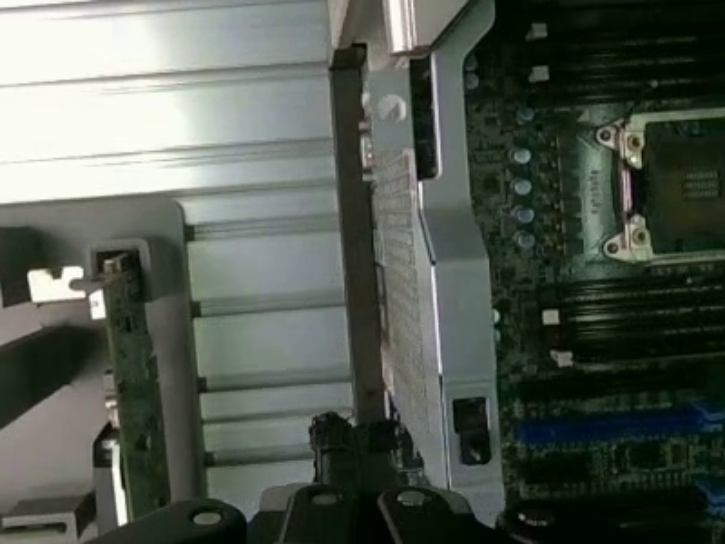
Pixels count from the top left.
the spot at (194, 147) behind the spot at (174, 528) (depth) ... 26.1 centimeters
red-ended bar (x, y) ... No red-ended bar visible
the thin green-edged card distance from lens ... 29.4 centimeters
